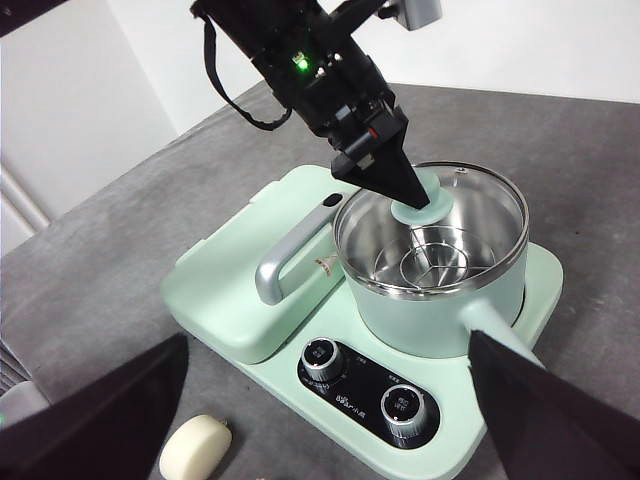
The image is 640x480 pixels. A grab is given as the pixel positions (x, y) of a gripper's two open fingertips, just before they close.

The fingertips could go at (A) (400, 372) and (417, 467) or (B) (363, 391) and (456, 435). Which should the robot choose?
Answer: B

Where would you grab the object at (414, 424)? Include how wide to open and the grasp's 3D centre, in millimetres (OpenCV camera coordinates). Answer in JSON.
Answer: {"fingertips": [[374, 392], [441, 435]], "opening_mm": 61, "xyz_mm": [60, 133, 346]}

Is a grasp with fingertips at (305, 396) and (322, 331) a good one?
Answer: No

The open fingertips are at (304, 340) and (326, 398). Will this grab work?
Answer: Yes

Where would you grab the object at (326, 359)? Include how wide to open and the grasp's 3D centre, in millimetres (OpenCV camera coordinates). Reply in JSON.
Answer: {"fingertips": [[321, 331], [328, 398]], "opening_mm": 67, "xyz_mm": [-3, 109, 396]}

